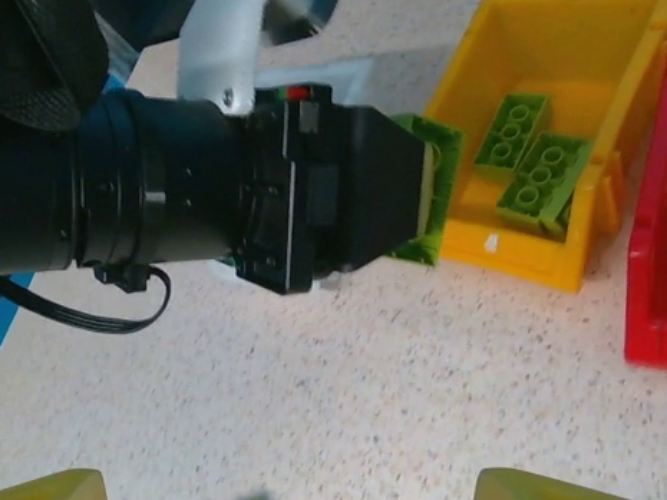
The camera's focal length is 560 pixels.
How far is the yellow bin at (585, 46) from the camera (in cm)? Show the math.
Real size ≈ 12.4 cm
Opposite edges: (441, 83), (640, 138)
Size in pixels = √((640 − 441)² + (138 − 83)²) = 206 px
Distance from the camera = focal length × real size ÷ size in pixels = 560 × 12.4 ÷ 206 = 33.7 cm
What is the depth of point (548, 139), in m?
0.376
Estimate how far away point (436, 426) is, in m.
0.361
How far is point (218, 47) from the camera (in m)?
0.188
